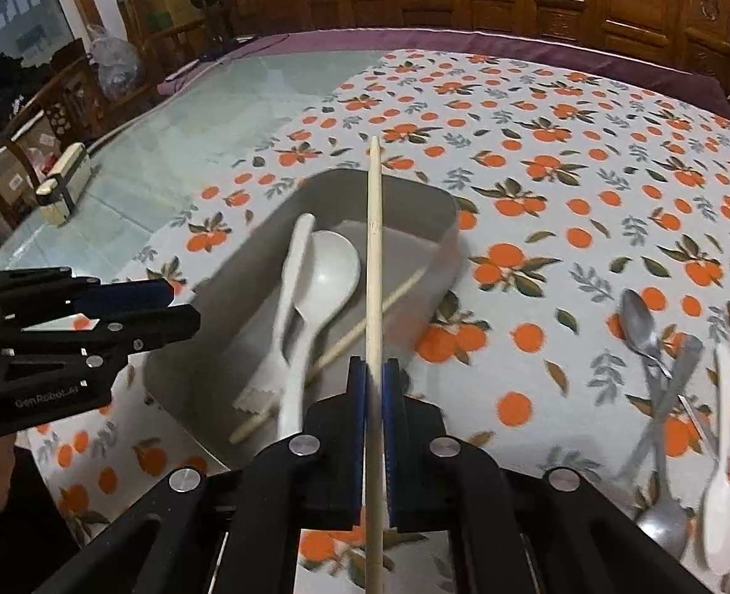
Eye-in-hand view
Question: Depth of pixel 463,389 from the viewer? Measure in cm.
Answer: 21.5

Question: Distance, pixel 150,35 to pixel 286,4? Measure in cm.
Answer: 67.6

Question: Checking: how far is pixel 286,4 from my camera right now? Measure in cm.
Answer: 131.7

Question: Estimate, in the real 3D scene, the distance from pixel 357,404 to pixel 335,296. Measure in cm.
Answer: 16.2

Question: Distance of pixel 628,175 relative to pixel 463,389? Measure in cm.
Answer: 27.4

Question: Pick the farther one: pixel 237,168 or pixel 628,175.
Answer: pixel 237,168

